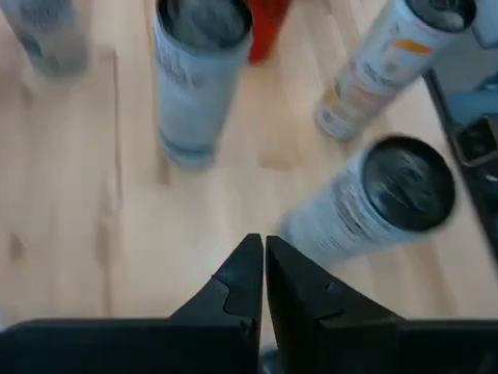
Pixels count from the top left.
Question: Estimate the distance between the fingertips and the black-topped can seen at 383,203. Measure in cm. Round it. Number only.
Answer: 9

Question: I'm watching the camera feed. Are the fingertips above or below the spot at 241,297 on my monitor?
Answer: Above

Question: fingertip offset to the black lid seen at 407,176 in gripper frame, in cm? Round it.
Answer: 8 right; 0 up; 7 forward

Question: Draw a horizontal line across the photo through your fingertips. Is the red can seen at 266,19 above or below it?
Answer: Above

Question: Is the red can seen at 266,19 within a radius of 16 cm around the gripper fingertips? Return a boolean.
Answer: False

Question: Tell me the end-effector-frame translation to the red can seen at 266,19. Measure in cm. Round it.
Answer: 2 right; 10 up; 26 forward

